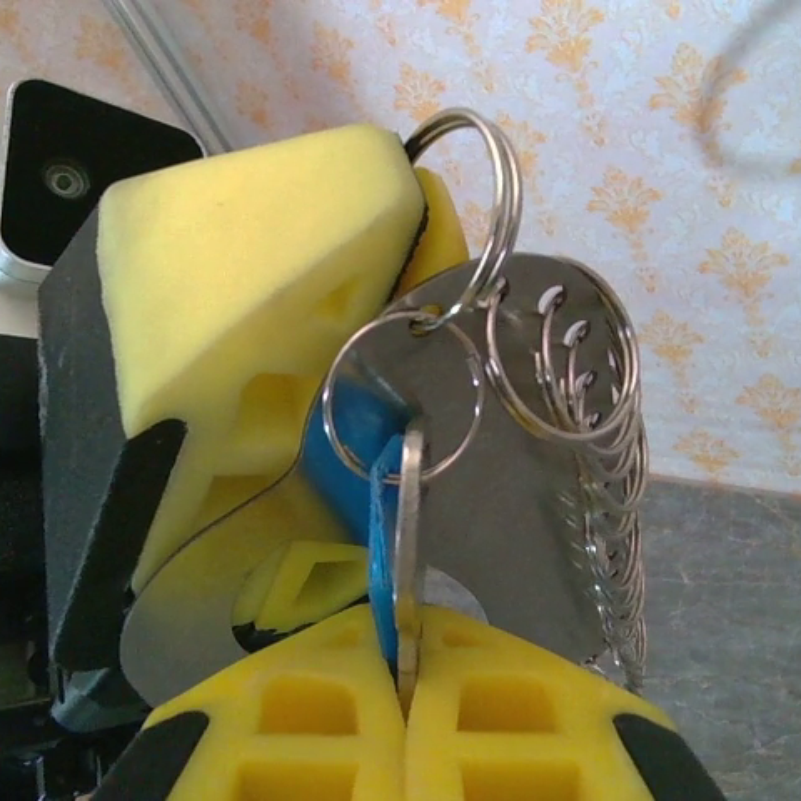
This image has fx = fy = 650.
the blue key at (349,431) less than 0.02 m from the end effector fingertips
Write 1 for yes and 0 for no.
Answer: 0
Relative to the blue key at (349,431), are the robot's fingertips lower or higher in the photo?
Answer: lower
